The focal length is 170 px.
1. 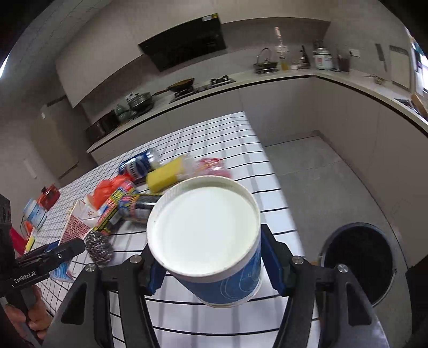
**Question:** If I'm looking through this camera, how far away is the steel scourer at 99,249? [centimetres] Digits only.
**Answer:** 20.6

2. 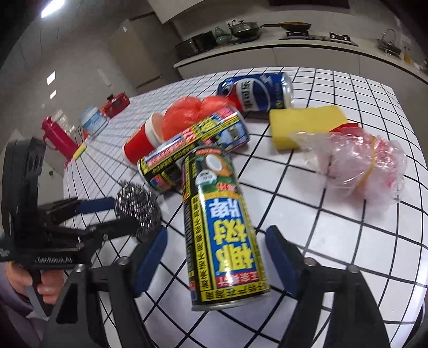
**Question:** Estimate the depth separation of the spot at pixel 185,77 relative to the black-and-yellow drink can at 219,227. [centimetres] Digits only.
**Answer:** 176.7

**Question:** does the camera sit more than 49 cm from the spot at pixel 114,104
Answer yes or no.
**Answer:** Yes

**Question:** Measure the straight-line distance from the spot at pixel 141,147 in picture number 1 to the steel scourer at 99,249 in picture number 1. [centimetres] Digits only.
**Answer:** 47.4

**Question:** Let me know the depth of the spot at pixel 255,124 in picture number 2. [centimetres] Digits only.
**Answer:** 21.6

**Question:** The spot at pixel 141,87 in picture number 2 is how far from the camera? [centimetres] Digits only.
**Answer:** 213.4

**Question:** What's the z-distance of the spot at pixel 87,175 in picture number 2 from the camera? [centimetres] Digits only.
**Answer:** 39.5

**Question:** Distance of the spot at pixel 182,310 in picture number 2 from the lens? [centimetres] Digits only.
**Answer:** 11.3

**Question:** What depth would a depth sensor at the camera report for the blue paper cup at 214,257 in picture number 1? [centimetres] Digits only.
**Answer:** 5.6

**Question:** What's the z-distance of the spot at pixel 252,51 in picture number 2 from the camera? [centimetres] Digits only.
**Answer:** 112.9

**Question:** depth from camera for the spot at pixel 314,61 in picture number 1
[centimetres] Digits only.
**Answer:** 126.7

